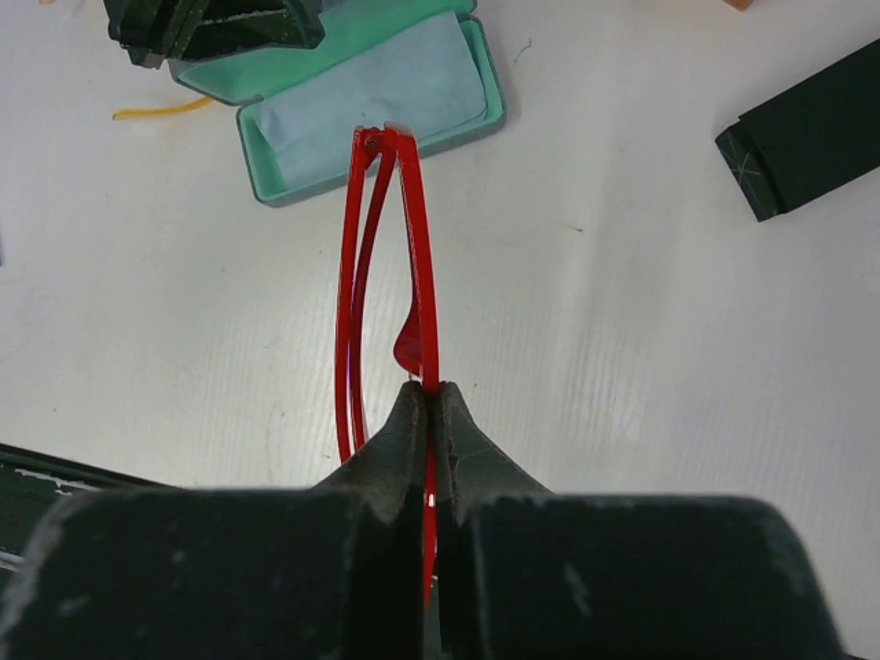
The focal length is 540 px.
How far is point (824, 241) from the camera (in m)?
0.284
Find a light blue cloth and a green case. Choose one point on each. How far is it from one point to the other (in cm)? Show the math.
Light blue cloth: at (417, 81), depth ~ 32.6 cm
Green case: at (245, 79), depth ~ 30.7 cm
Offset in the image plane ~ 9.9 cm
Depth offset = 32.6 - 30.7 = 1.9 cm
Total distance = sqrt(offset in the image plane**2 + depth offset**2) = sqrt(9.9**2 + 1.9**2) = 10.1 cm
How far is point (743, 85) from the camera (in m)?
0.291
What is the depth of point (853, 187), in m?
0.282
